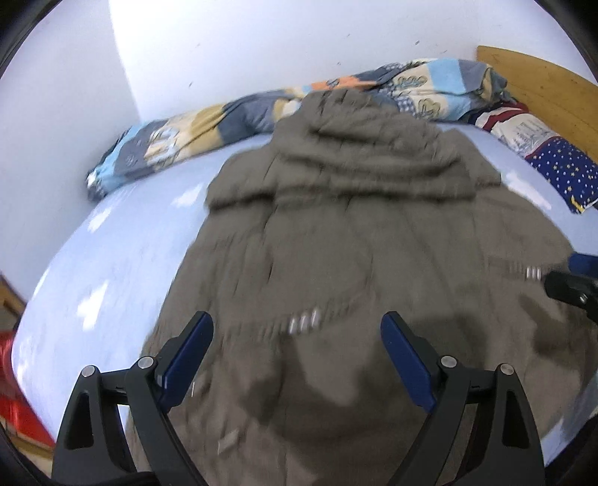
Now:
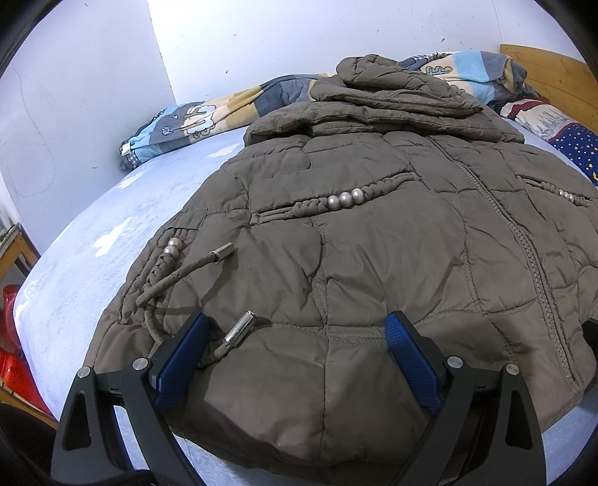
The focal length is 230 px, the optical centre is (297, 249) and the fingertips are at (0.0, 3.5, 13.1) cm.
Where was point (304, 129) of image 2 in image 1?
[266, 196]
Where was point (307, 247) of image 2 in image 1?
[270, 374]
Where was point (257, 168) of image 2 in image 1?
[221, 270]
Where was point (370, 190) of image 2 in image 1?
[329, 310]
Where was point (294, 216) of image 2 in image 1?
[259, 341]
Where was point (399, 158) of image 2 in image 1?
[361, 259]
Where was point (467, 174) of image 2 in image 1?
[430, 276]
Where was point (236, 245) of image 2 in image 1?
[210, 378]
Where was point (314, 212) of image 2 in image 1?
[277, 339]
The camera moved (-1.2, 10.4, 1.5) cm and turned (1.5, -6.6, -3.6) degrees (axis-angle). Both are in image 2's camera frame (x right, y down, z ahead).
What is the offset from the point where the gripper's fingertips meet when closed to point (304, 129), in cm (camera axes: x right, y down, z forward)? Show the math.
In image 1: (266, 196)
Lens distortion: too large to triangulate
Depth by eye ≈ 28.7 cm
Right of the camera ≈ 1.0 cm
Down from the camera ≈ -16.6 cm
From the fingertips = (right, down, depth) - fingertips = (1.0, -16.6, 28.7) - (0.0, 3.5, 13.1) = (1.0, -20.1, 15.6) cm
Between the fingers? no
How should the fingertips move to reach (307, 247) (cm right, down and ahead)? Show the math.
In image 1: (270, 374)
Lens distortion: too large to triangulate
Depth by eye ≈ 13.9 cm
Right of the camera = (x - centre x) * depth / focal length = (307 - 297) * 13.9 / 230 = 0.6 cm
Down from the camera = (y - centre y) * depth / focal length = (247 - 249) * 13.9 / 230 = -0.1 cm
From the fingertips = (right, down, depth) - fingertips = (0.6, -0.1, 13.9) - (0.0, 3.5, 13.1) = (0.6, -3.6, 0.8) cm
Between the fingers? no
